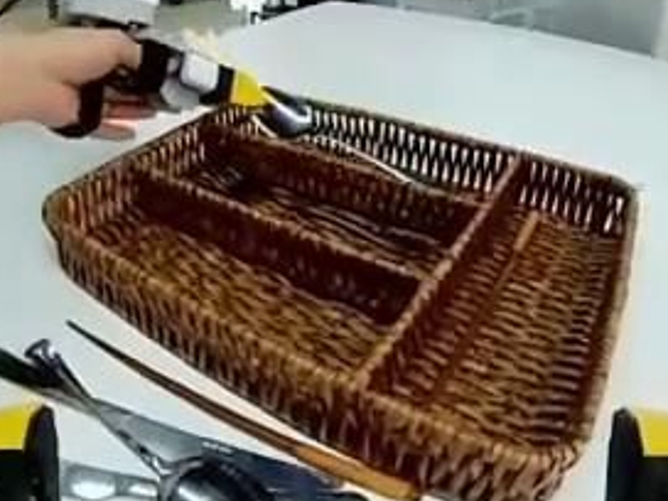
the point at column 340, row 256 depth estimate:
291mm
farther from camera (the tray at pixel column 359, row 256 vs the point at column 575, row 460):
the tray at pixel column 359, row 256
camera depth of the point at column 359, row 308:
302mm
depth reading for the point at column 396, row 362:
247mm
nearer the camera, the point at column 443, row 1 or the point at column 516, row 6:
the point at column 516, row 6
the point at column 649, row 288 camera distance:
319mm
